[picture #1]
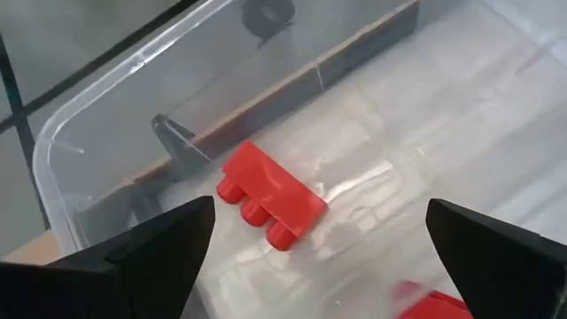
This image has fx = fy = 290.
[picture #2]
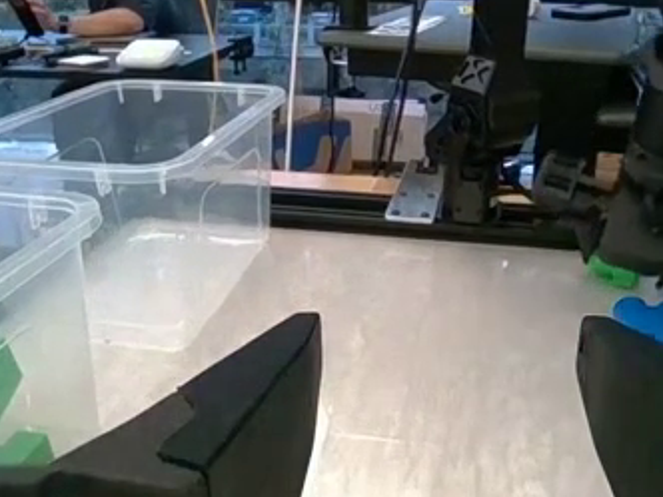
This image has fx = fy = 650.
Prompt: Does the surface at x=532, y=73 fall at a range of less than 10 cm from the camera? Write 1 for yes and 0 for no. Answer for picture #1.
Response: 0

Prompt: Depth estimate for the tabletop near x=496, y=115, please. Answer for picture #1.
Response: 26.3 cm or so.

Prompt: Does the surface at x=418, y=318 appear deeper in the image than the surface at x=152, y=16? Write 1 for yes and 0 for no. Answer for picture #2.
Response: 0

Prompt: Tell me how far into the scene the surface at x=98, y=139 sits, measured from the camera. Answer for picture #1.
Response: The depth is 18.8 cm.

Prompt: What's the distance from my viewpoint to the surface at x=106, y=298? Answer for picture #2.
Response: The depth is 47.3 cm.

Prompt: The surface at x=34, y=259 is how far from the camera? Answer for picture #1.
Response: It's 32.6 cm away.

